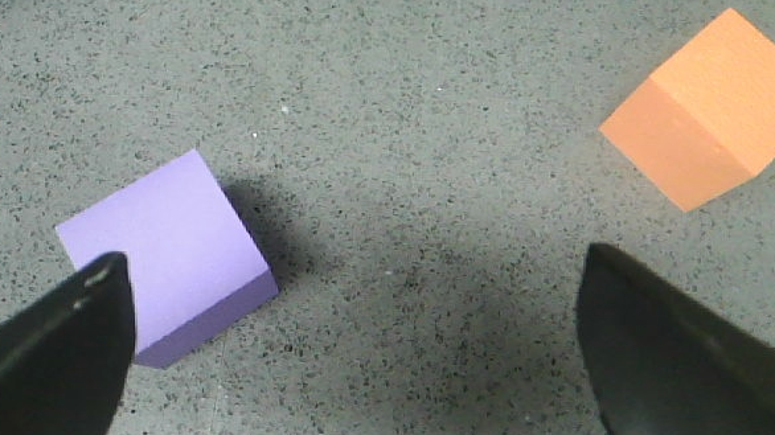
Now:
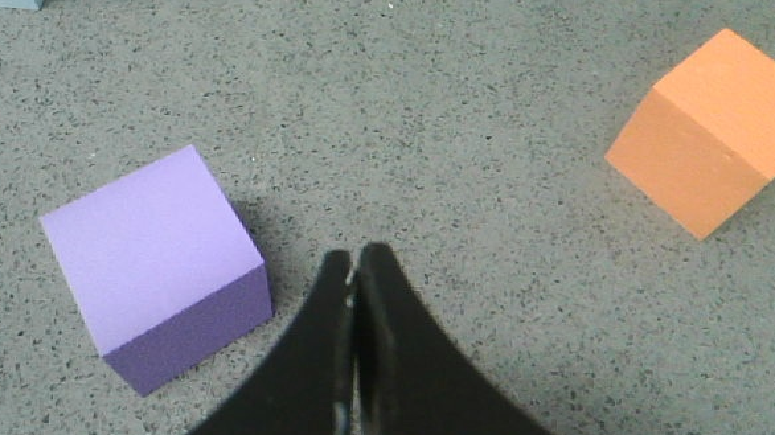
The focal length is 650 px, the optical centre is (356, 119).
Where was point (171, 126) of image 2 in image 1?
[173, 102]
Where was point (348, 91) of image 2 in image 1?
[347, 61]
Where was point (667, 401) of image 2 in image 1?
hidden
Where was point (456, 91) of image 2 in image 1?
[456, 59]
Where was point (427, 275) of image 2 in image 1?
[423, 251]
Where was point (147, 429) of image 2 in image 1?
[169, 397]
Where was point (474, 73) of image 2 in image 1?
[473, 38]
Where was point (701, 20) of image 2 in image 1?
out of view
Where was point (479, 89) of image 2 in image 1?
[478, 56]
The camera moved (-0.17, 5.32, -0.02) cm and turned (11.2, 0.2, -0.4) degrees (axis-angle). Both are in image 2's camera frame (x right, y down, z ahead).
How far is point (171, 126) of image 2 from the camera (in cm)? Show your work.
In image 1: (173, 102)
Lens distortion: small
Without the rotation = (173, 102) rotated by (-11.2, -0.2, 0.4) degrees = (168, 229)
Shift in y = 229 - 126 = 103 px
Pixels from centre = 229 - 119 = 110 px
Depth = (focal length × move down - pixels from centre × move ahead) / shift = (650 × 5.32 - 110 × (-0.02)) / 103 = (3458 - (-2.2)) / 103 = 3460.2 / 103 = 33.6 cm
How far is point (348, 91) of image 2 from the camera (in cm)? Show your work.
In image 1: (347, 61)
Lens distortion: small
Without the rotation = (347, 61) rotated by (-11.2, -0.2, 0.4) degrees = (345, 188)
Shift in y = 188 - 91 = 97 px
Pixels from centre = 188 - 119 = 69 px
Depth = (focal length × move down - pixels from centre × move ahead) / shift = (650 × 5.32 - 69 × (-0.02)) / 97 = (3458 - (-1.38)) / 97 = 3459.38 / 97 = 35.7 cm
